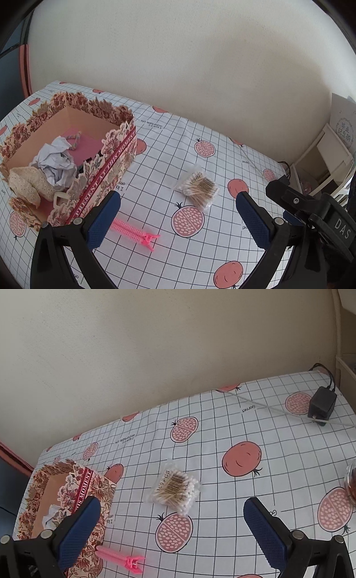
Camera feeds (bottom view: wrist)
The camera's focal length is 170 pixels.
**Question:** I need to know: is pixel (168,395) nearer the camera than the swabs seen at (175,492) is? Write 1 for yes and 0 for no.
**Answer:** 0

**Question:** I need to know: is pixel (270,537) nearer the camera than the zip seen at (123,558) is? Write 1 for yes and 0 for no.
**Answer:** 1

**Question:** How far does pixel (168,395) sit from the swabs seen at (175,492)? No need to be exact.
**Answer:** 34 centimetres

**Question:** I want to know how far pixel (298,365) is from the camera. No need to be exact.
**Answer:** 37 centimetres

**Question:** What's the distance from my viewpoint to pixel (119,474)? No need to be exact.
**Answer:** 37 centimetres

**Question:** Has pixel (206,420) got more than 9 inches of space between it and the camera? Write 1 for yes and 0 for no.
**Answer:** 1

